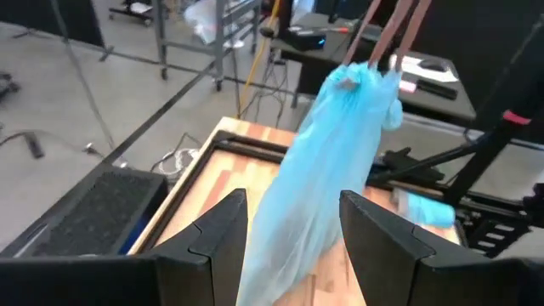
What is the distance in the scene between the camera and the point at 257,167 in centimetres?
84.1

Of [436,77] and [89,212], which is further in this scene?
[436,77]

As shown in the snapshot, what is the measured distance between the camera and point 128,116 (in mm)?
2235

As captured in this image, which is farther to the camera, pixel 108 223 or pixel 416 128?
pixel 416 128

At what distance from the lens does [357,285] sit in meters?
0.597

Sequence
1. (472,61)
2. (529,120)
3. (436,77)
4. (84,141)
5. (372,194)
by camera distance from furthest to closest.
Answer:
(472,61) > (84,141) > (436,77) > (372,194) > (529,120)

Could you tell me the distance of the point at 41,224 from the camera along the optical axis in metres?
1.434

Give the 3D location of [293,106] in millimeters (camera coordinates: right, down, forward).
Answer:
(185, -472, 2638)

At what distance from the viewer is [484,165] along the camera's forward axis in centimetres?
70.7

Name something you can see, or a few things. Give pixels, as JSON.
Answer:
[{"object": "bag", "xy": [323, 161]}]

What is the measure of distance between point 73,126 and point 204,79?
1263mm

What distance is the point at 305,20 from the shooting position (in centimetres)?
118.9

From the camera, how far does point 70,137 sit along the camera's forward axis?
6.431ft

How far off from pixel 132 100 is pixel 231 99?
2.859 feet

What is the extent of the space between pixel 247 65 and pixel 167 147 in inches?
64.74

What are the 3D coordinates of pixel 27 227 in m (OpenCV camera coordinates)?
(-1.279, 0.370, 1.413)

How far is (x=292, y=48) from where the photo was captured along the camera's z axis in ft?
3.378

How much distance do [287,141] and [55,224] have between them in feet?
2.500
